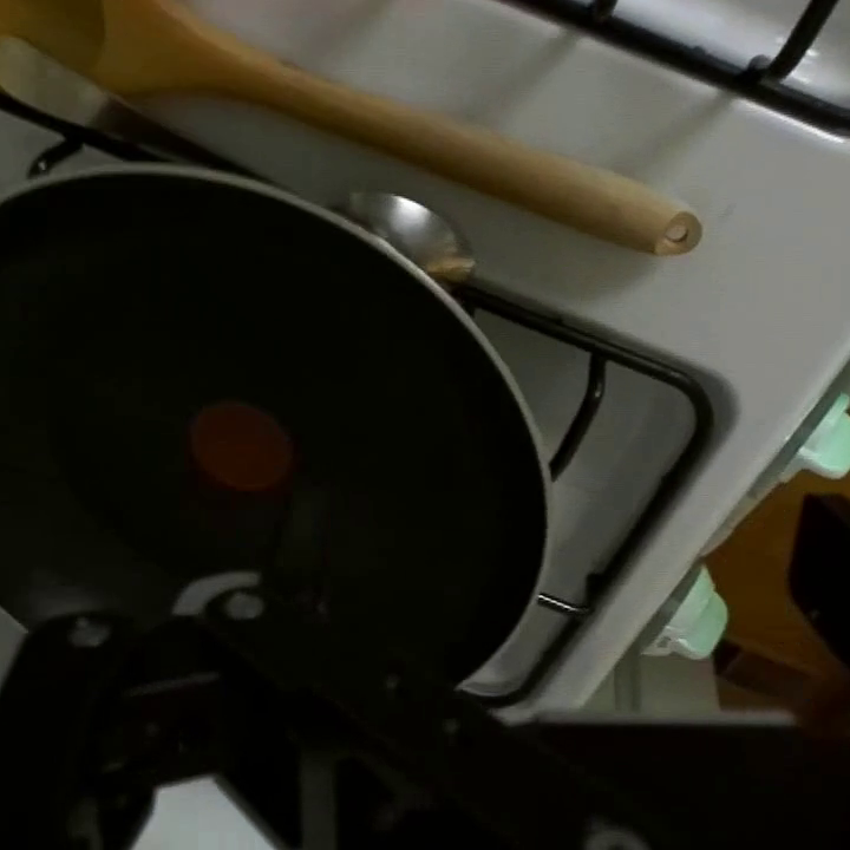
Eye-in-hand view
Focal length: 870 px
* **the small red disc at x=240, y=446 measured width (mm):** 47
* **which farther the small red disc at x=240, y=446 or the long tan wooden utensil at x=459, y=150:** small red disc
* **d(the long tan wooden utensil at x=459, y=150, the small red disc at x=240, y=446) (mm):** 155
